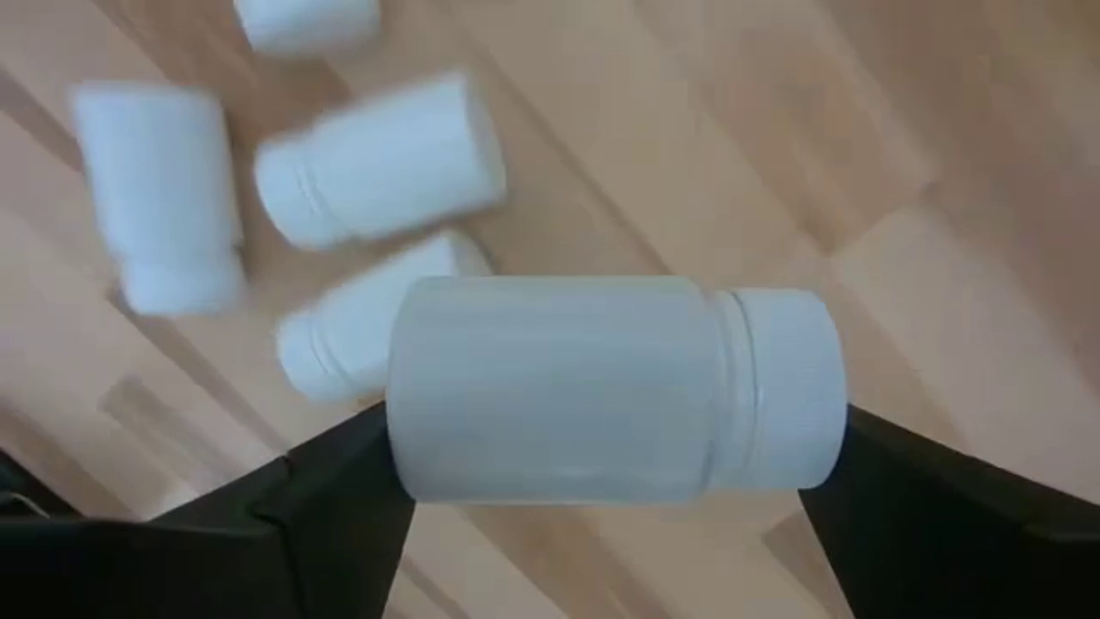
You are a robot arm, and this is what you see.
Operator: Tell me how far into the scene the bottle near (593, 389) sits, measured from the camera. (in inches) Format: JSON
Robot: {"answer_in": 3.2}
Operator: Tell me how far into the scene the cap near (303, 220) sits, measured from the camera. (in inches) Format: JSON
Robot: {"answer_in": 6.8}
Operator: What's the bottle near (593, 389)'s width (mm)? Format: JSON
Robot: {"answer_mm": 36}
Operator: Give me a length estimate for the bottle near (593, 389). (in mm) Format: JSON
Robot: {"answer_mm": 68}
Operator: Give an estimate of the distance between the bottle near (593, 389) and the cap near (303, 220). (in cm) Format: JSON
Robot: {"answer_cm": 12.8}
